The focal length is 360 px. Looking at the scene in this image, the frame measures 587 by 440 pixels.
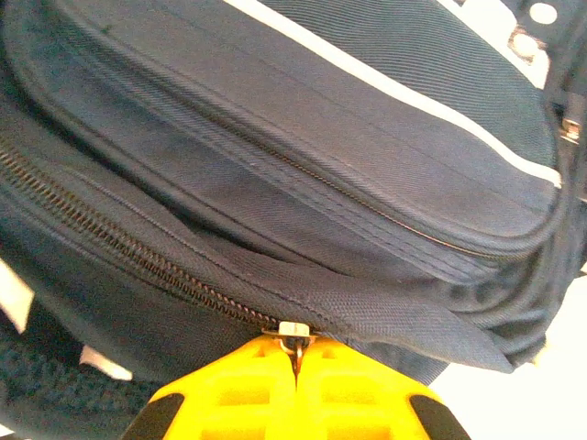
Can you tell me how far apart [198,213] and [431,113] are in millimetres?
112

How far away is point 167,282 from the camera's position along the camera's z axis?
103mm

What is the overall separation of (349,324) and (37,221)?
3.58 inches

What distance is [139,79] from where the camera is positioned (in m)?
0.113

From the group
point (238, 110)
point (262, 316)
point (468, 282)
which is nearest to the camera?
point (262, 316)

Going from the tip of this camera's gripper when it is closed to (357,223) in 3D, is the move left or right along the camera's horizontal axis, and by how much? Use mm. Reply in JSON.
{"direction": "right", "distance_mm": 22}

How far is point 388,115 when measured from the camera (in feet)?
0.487

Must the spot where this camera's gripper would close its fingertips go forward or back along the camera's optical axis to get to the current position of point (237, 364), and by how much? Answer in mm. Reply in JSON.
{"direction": "back", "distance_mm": 19}

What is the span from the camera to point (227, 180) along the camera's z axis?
4.78 inches

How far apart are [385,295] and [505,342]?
2.76 inches

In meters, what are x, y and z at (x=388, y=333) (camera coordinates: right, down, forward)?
(0.029, 0.033, 0.108)

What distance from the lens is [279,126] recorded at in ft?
0.407

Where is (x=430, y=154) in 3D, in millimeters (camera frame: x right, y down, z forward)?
(58, -28, 150)

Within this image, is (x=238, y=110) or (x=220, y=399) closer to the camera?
(x=220, y=399)

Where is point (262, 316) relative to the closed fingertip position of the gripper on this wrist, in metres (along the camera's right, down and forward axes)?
(-0.009, -0.008, 0.006)

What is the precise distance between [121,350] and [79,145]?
0.065 metres

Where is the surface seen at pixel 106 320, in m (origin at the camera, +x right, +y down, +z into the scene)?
(-0.056, 0.030, 0.110)

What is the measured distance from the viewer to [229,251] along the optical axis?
11.5 cm

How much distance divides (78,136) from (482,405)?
0.231 metres

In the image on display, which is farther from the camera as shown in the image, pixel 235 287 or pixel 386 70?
pixel 386 70

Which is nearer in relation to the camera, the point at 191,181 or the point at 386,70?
the point at 191,181

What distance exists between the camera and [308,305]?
0.100 m

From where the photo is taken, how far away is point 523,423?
0.200 m

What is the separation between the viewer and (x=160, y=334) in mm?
109

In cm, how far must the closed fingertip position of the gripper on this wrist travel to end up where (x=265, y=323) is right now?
1.2

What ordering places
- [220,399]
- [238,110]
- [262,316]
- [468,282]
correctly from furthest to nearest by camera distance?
1. [468,282]
2. [238,110]
3. [262,316]
4. [220,399]

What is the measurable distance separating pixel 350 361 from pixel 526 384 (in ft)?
0.631
